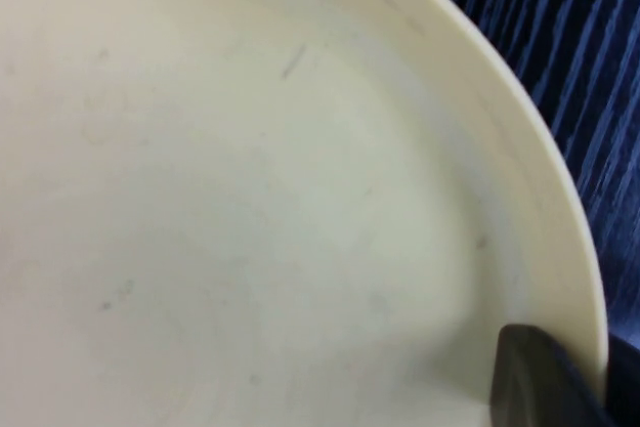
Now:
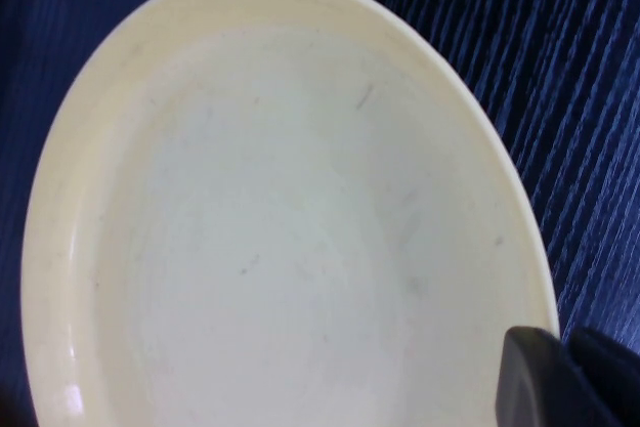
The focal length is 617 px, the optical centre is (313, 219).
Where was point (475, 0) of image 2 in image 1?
out of view
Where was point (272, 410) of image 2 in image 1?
out of view
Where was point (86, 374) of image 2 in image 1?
out of view
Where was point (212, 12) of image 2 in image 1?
out of view
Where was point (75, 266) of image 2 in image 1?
out of view
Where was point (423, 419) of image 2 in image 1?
out of view
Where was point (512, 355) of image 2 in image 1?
on the gripper
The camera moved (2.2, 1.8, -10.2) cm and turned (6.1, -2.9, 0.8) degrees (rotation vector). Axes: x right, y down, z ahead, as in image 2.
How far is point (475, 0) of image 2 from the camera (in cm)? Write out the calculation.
Match in image 1: out of view, so can't triangulate
Estimated depth ≈ 21.4 cm
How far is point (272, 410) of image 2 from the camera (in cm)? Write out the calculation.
Match in image 1: out of view, so can't triangulate
Estimated depth ≈ 19.7 cm
